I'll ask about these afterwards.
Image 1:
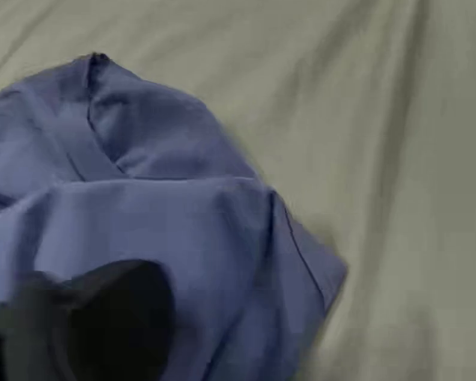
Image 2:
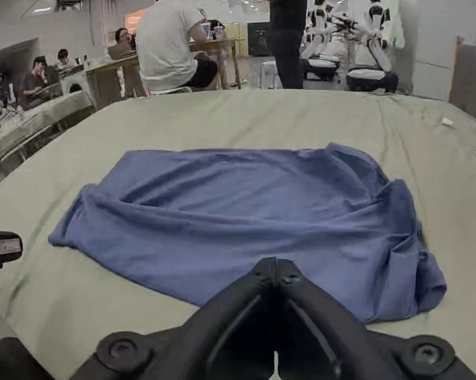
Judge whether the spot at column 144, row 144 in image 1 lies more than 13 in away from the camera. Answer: nope
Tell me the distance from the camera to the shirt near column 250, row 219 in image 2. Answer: Close to 12.3 in.
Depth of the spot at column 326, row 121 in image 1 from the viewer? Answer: Approximately 7.3 in.
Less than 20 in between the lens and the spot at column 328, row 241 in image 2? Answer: yep
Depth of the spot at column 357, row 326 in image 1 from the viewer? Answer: Estimated at 5.5 in.
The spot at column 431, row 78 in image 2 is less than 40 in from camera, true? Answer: nope
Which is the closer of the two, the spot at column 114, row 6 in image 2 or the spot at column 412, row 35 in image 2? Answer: The spot at column 412, row 35 in image 2 is in front.
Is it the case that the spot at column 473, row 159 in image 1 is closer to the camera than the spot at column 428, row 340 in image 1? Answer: nope
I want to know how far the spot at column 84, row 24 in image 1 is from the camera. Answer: It's 10.1 in away.
